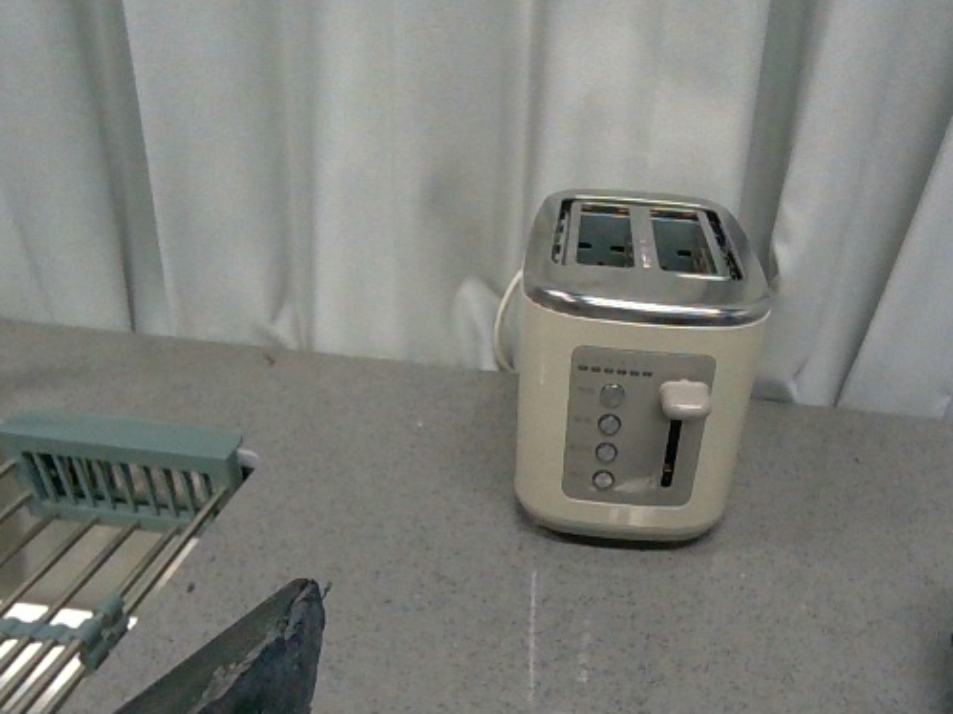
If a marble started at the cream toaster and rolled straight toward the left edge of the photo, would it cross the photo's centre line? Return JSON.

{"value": "yes"}

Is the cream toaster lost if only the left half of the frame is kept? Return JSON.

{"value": "yes"}

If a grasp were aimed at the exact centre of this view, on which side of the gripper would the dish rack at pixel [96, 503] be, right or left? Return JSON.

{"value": "left"}

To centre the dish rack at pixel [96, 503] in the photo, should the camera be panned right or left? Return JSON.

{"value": "left"}

